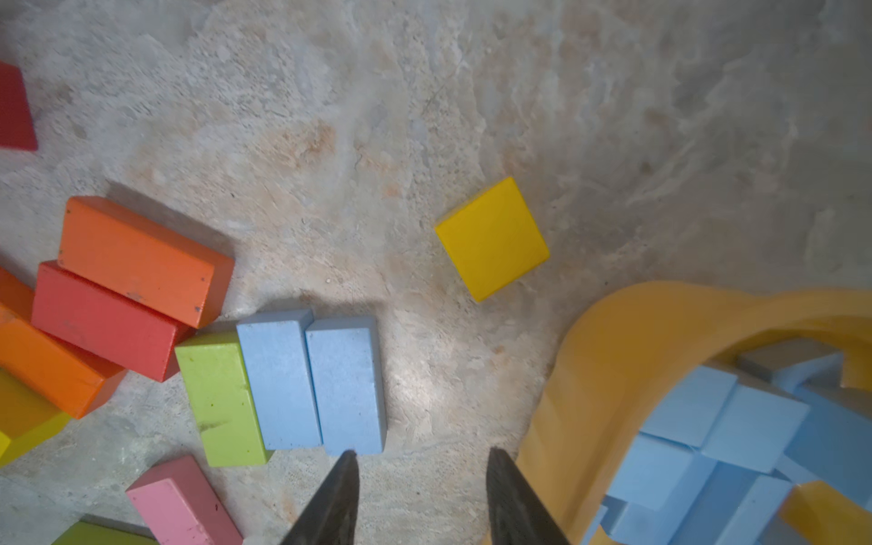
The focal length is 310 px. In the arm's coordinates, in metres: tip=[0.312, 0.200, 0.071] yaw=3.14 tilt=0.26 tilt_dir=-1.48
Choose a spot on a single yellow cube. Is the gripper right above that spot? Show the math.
Single yellow cube: pixel (493, 239)
Going straight down, the gripper lands at: (429, 370)
Gap right in the picture ≈ 0.023 m
Gap up in the picture ≈ 0.062 m
Picture right, in the arm's axes = (cos(yaw), sin(yaw)) = (cos(3.14), sin(3.14)) = (-1.000, 0.002)
Picture up, in the arm's axes = (-sin(yaw), cos(yaw)) = (-0.002, -1.000)
Move = gap right × picture right + gap up × picture up = 0.023 × (-1.000, 0.002) + 0.062 × (-0.002, -1.000) = (-0.023, -0.062) m
New position = tip + move = (0.312, 0.200) + (-0.023, -0.062) = (0.289, 0.138) m
Distance to move = √((-0.023)² + (-0.062)²) = 0.066 m
Lined up (within 0.02 m)? 0.066 ≥ 0.02, so no
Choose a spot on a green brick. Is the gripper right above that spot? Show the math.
Green brick: pixel (220, 400)
Going straight down, the gripper lands at: (429, 370)
Gap right in the picture ≈ -0.097 m
Gap up in the picture ≈ -0.009 m
Picture right, in the arm's axes = (cos(yaw), sin(yaw)) = (cos(3.14), sin(3.14)) = (-1.000, 0.002)
Picture up, in the arm's axes = (-sin(yaw), cos(yaw)) = (-0.002, -1.000)
Move = gap right × picture right + gap up × picture up = -0.097 × (-1.000, 0.002) + (-0.009) × (-0.002, -1.000) = (0.097, 0.009) m
New position = tip + move = (0.312, 0.200) + (0.097, 0.009) = (0.409, 0.209) m
Distance to move = √(0.097² + 0.009²) = 0.097 m
Lined up (within 0.02 m)? 0.097 ≥ 0.02, so no
